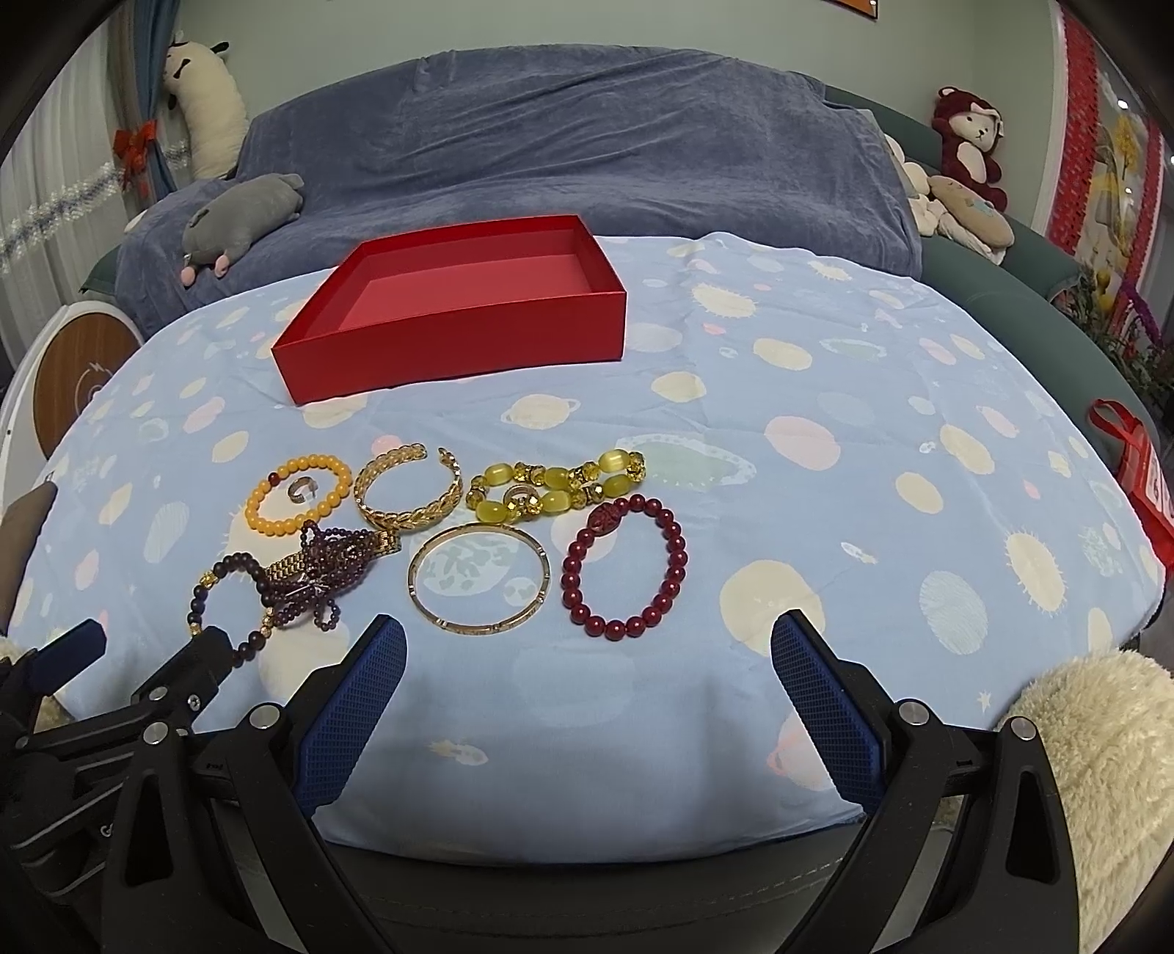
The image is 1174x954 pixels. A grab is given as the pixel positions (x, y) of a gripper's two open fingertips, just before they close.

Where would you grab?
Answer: [[572, 447], [657, 520]]

